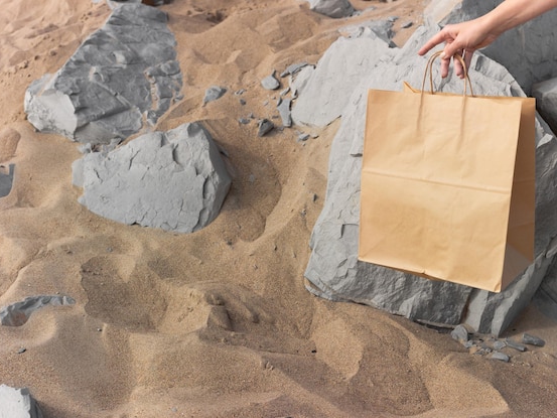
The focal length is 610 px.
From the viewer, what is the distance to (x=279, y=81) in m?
3.78

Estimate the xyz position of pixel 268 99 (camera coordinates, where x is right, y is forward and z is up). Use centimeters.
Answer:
(-6, 369, 66)

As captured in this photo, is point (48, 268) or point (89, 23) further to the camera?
point (89, 23)

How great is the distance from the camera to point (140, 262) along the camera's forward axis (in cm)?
279

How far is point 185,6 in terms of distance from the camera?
527cm

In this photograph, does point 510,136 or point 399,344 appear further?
point 399,344

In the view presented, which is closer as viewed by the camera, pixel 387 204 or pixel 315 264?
pixel 387 204

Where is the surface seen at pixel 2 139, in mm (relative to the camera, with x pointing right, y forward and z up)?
(-1718, 3850, 433)

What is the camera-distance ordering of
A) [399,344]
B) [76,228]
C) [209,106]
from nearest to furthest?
[399,344]
[76,228]
[209,106]

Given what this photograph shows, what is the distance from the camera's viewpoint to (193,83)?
13.1 feet

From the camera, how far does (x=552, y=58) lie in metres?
3.26

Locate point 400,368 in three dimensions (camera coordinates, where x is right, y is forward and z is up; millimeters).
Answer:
(457, 2285, -597)

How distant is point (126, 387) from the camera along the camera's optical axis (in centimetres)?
210

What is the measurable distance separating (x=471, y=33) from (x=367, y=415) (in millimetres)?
1259

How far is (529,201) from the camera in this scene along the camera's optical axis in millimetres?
1936

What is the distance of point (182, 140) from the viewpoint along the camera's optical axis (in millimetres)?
3217

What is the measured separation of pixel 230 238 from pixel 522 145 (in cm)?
156

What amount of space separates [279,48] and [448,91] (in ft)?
6.34

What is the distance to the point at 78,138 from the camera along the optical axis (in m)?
3.76

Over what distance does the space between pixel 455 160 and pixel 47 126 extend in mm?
2837

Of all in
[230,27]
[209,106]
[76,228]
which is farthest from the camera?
[230,27]

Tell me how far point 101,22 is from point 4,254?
2701mm

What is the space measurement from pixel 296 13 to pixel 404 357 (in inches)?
119
